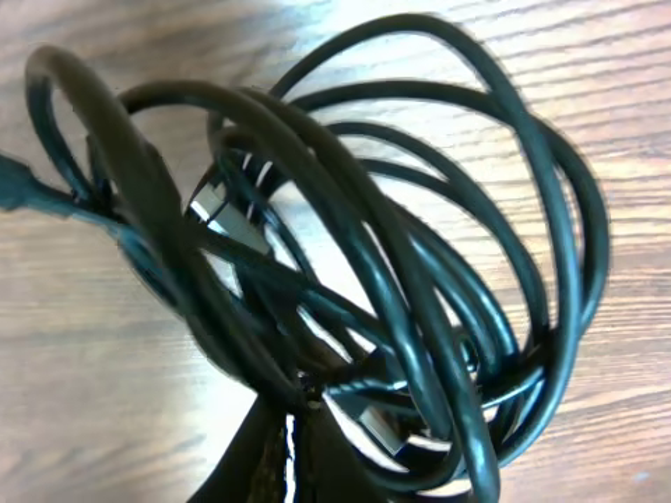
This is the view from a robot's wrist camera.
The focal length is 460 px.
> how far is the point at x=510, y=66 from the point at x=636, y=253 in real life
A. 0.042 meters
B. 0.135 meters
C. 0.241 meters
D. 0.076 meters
B
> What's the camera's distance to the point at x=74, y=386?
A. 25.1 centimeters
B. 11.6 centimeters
A
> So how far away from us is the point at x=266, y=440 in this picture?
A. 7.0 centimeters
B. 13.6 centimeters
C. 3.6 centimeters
A
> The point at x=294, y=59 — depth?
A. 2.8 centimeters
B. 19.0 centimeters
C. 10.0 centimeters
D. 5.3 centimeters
B
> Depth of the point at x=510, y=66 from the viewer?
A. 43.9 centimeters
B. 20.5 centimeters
B
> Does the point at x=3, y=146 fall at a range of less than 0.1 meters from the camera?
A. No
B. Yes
A
